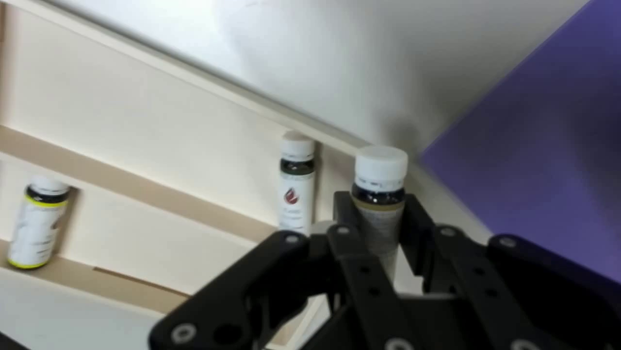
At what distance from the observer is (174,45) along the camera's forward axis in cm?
21.5

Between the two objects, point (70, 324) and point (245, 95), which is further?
point (70, 324)

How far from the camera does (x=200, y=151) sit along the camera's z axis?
0.239m

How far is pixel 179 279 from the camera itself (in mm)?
278

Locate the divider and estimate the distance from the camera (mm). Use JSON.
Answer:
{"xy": [136, 188], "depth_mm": 236}

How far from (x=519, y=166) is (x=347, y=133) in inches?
5.04

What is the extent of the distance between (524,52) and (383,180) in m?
0.153

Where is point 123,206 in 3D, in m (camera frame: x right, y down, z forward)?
(-0.132, 0.021, 0.249)

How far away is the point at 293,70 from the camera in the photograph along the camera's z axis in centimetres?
22.3

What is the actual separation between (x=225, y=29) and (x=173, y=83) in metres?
0.046

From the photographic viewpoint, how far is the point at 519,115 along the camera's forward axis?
0.792 ft

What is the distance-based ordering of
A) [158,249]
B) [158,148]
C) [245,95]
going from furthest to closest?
[158,249] → [158,148] → [245,95]

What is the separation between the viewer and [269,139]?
0.238 metres

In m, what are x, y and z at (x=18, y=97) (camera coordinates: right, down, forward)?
(-0.182, -0.049, 0.221)

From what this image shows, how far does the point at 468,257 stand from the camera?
0.106 metres

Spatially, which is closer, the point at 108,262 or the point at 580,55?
the point at 580,55

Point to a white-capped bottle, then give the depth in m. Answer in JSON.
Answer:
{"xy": [380, 206], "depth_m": 0.149}

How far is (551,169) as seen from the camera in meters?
0.258

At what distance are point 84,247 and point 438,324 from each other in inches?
10.43
